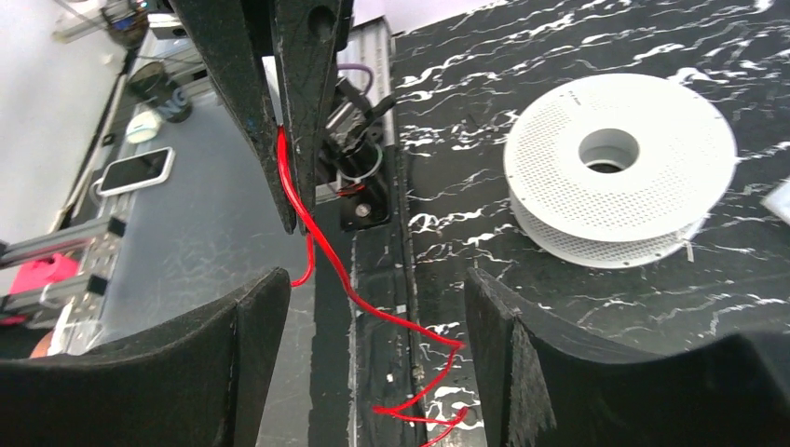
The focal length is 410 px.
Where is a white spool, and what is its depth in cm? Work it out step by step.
Position in the image: (629, 125)
Endpoints: (606, 75), (639, 265)
Size in pixels = sqrt((639 - 606)**2 + (265 - 75)**2) = 193 px
True size ~ 20.3 cm
Distance from the camera = focal length * true size / size in pixels = 410 * 20.3 / 193 = 43.1 cm
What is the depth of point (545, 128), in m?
0.43
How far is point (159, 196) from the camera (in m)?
0.71
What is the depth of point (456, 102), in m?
0.57
